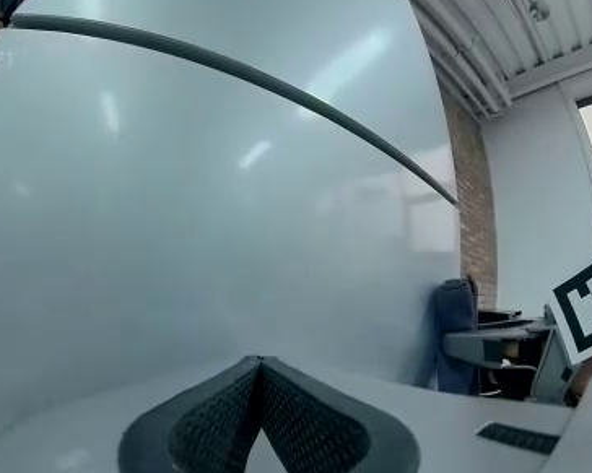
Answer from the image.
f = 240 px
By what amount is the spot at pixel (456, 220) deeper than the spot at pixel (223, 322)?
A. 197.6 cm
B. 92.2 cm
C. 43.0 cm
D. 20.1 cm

D.

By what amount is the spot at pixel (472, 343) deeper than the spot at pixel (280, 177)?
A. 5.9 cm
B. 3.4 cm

A.

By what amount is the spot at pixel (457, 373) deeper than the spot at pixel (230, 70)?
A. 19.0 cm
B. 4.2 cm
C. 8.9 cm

C.

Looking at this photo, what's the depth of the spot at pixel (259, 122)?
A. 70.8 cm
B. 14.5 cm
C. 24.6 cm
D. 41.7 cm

B.

